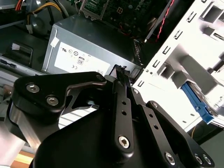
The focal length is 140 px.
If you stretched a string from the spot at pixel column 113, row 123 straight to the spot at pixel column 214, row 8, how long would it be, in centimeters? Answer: 32.4 cm.
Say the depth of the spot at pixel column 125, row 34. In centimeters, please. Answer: 31.4 cm.
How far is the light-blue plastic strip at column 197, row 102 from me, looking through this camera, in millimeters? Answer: 296 mm.
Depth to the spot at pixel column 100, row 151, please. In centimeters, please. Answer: 6.3 cm.
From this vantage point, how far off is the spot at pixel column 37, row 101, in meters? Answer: 0.066 m.
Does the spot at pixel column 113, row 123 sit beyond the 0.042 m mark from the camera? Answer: Yes.
